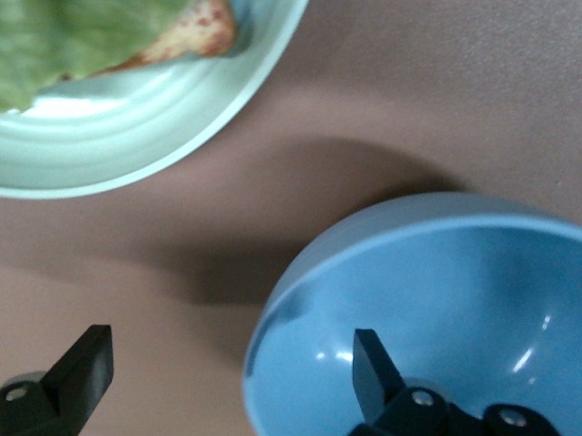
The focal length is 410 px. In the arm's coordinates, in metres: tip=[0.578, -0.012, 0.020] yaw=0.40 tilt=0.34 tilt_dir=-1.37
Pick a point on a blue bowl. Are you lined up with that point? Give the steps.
Blue bowl: at (472, 285)
Spot straight below the gripper: (241, 302)
Error right in the picture ≈ 0.099 m
Error up in the picture ≈ 0.017 m
Picture right, in the arm's axes = (cos(yaw), sin(yaw)) = (cos(0.40), sin(0.40)) = (0.921, 0.389)
Picture up, in the arm's axes = (-sin(yaw), cos(yaw)) = (-0.389, 0.921)
Move = error right × picture right + error up × picture up = 0.099 × (0.921, 0.389) + 0.017 × (-0.389, 0.921) = (0.085, 0.054) m
New position = tip + move = (0.578, -0.012) + (0.085, 0.054) = (0.663, 0.042) m
Length of the move = √(0.085² + 0.054²) = 0.101 m
Lined up (within 0.02 m)? 0.101 ≥ 0.02, so no
